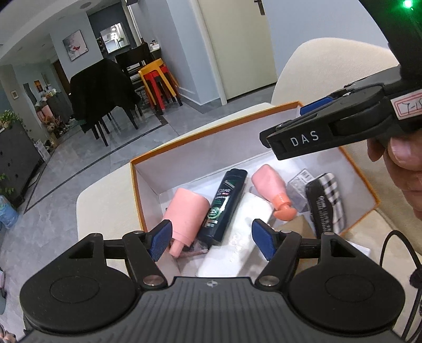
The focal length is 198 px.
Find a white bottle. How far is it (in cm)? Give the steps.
Pixel: (237, 237)
Edges: (225, 234), (252, 251)
Apparent size = sqrt((252 - 225)**2 + (251 - 234)**2) = 32 px
Actual size ~ 4.5 cm
Depth = focal length * actual size / apparent size = 198 * 4.5 / 32 = 27.8 cm
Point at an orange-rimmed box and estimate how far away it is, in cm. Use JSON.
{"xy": [211, 130], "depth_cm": 27.9}
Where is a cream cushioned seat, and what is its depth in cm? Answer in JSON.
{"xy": [105, 206], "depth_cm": 37.5}
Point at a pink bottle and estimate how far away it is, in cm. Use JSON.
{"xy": [186, 213], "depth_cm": 25.5}
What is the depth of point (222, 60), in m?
1.577
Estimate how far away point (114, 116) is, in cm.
266.5
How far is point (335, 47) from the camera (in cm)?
30.6
